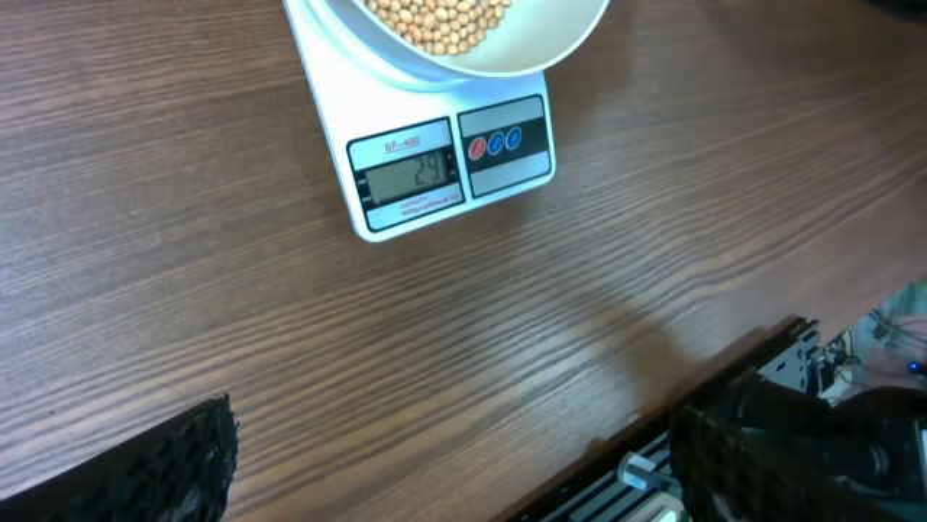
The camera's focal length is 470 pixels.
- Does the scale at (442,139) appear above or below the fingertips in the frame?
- Above.
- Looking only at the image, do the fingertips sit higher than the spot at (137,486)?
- Yes.
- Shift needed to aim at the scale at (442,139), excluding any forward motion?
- Left 1.3cm, then up 1.3cm.
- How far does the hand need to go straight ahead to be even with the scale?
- 22.2cm.
